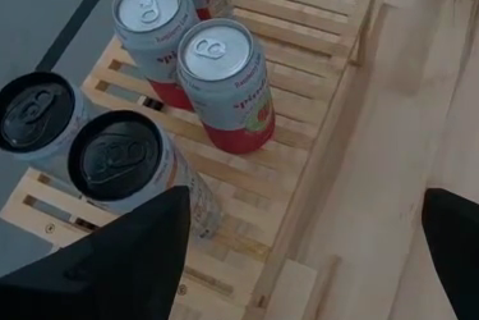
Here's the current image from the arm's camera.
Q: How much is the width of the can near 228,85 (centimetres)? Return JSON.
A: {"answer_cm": 6.1}
